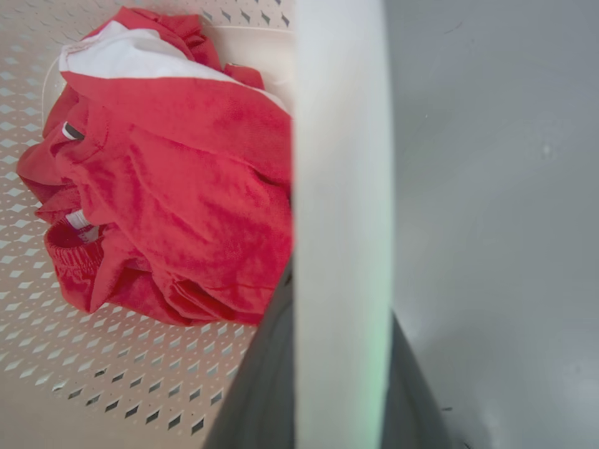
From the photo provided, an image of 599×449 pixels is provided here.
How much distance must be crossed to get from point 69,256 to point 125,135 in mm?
127

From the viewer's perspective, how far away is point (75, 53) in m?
0.21

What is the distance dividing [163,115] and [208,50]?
3.65 inches

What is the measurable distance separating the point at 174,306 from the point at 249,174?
13.7cm

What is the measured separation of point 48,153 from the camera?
25.2 cm

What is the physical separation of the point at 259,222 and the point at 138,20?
0.566 ft

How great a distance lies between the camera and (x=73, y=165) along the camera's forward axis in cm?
23.4

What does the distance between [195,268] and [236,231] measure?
0.04 metres

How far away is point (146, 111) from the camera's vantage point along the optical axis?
8.04 inches

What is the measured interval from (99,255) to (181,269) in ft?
0.36

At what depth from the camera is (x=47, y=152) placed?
0.25 metres

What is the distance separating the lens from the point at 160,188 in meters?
0.23

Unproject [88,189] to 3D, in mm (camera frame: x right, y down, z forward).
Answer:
(-161, -27, 243)

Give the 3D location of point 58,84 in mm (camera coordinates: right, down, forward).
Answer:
(-215, -125, 280)

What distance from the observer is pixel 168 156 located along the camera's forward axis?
223mm

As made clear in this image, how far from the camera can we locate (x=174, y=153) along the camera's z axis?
22.2 centimetres

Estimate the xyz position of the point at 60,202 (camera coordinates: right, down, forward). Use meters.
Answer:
(-0.210, -0.019, 0.280)

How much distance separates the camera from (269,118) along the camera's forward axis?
21.1 centimetres
